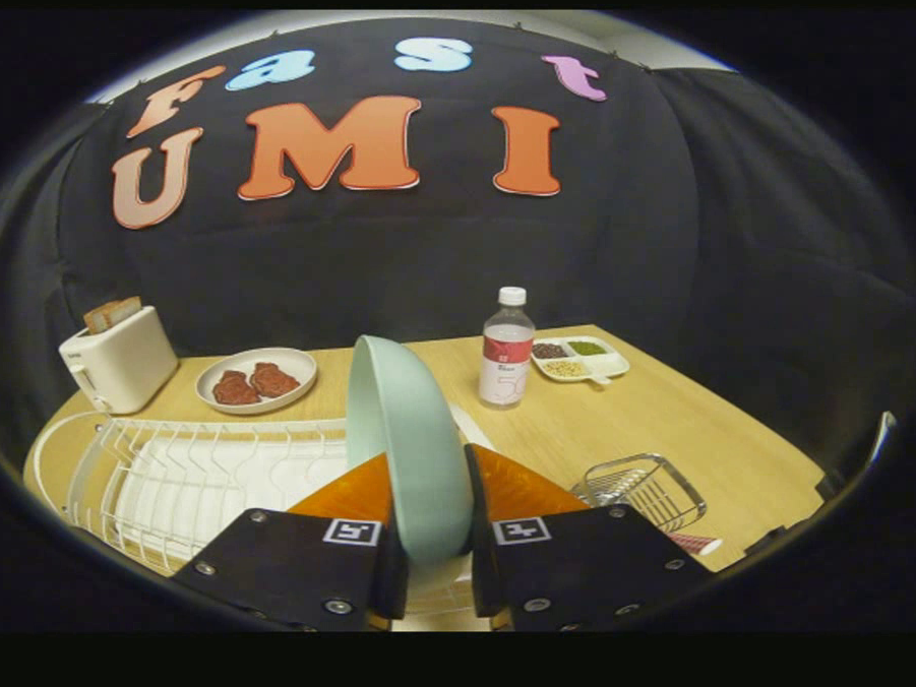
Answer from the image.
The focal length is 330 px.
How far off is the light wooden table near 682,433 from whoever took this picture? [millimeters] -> It's roughly 311 millimeters from the lens.
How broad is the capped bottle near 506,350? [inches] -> 2.3 inches wide.
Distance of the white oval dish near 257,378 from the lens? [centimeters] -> About 44.1 centimeters from the camera.
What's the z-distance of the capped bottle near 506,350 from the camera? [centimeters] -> Around 38.1 centimeters.
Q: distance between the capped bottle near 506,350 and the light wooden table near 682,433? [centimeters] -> Just about 27.3 centimeters.
